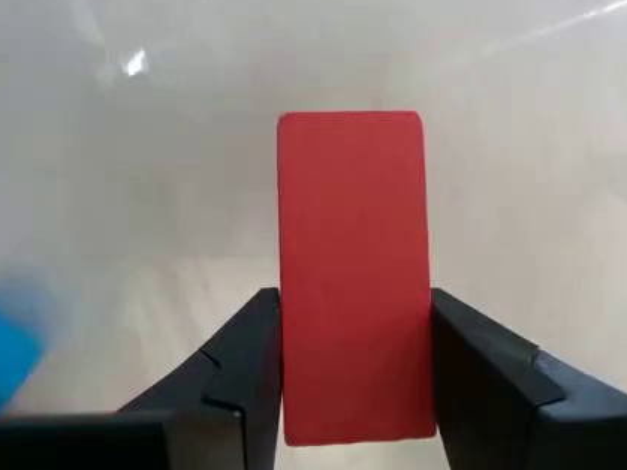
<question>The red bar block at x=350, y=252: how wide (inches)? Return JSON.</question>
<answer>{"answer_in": 1.1}</answer>
